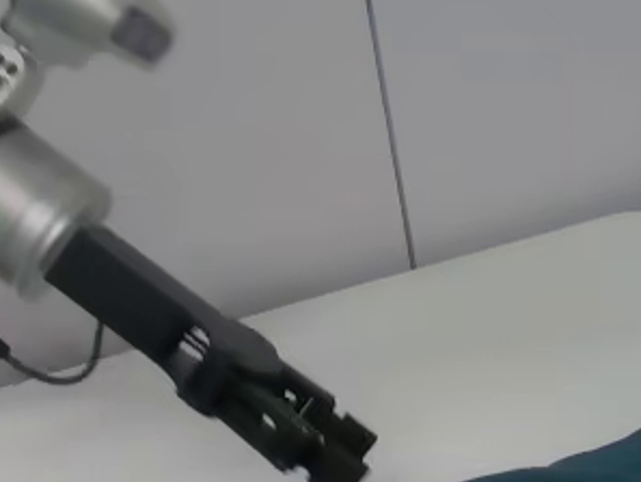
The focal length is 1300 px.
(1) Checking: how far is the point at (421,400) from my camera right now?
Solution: 0.707 meters.
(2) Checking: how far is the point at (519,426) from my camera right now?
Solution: 0.658 meters.
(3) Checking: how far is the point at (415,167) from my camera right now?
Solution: 0.864 meters.
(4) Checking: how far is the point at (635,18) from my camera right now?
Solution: 0.863 meters.
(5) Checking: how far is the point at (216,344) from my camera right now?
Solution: 0.493 meters.
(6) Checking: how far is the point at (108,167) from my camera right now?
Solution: 0.815 meters.
